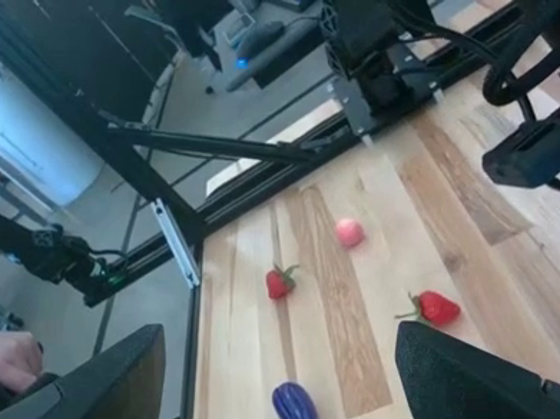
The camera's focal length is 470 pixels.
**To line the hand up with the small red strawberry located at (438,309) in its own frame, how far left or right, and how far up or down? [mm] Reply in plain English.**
The gripper should go 163 mm to the right and 126 mm down.

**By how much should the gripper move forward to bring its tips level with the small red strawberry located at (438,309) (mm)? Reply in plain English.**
265 mm.

